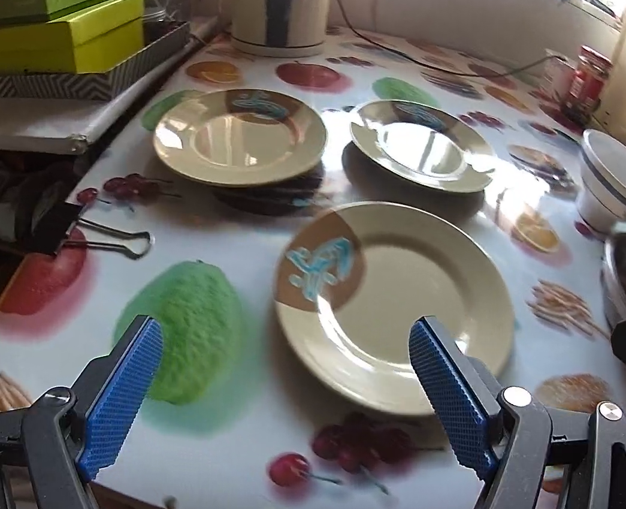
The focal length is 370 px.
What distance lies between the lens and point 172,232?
0.766 feet

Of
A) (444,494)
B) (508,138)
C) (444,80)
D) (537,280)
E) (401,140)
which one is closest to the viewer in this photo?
(444,494)

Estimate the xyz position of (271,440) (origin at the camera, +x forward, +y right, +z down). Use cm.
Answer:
(15.9, -1.8, 8.9)

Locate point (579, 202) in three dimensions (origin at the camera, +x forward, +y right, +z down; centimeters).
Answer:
(31.3, 28.5, -4.7)

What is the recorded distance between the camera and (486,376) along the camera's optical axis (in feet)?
0.27

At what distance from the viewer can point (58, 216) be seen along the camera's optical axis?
22.6 centimetres

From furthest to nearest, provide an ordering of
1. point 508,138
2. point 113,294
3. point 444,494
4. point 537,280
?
point 508,138 → point 537,280 → point 113,294 → point 444,494

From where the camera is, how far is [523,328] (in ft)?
0.71

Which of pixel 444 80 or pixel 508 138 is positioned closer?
pixel 508 138

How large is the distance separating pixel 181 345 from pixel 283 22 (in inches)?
16.90

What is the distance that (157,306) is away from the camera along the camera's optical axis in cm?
19.6

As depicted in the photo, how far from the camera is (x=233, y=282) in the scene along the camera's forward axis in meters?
0.22

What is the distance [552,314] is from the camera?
22.6cm

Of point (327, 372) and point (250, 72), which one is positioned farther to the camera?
point (250, 72)

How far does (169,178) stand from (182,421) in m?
0.18

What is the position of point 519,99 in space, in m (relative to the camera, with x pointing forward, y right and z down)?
(0.506, 0.352, -0.247)

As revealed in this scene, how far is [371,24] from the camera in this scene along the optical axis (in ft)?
2.04

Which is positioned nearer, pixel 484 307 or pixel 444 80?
pixel 484 307

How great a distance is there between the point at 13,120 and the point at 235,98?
0.28 m

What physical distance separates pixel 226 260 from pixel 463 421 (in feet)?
0.58

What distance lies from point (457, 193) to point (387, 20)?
1.756 ft

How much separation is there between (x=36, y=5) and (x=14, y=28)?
58 millimetres

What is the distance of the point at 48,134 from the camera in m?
0.29
